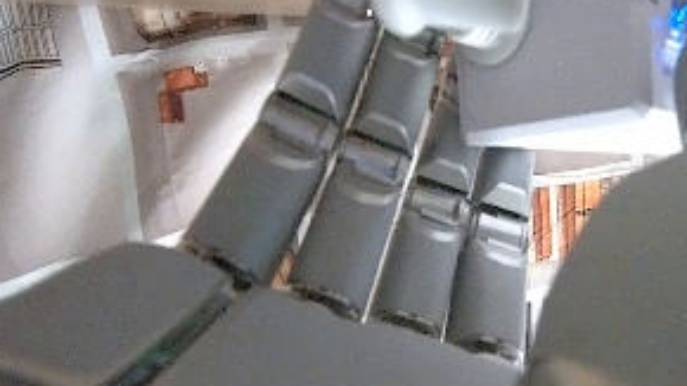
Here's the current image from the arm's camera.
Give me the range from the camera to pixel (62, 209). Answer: Roughly 673 mm from the viewpoint.
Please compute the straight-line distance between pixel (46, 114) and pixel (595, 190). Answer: 701 mm
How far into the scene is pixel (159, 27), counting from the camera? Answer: About 654 mm.
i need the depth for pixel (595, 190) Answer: Estimated at 733 mm.
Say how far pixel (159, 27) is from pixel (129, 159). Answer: Looks like 144 mm.
